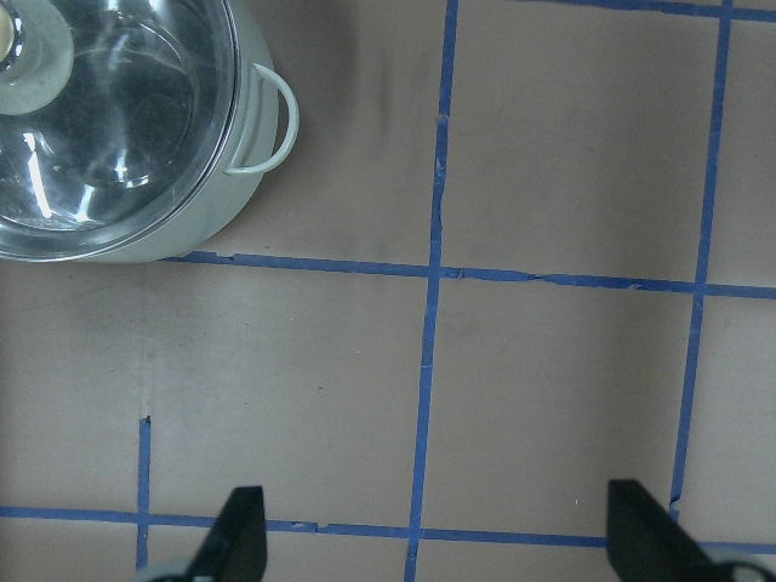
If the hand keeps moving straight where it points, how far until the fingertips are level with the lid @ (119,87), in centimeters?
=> 27.4 cm.
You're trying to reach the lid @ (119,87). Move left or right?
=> Left.
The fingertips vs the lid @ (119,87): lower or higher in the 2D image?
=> Lower.
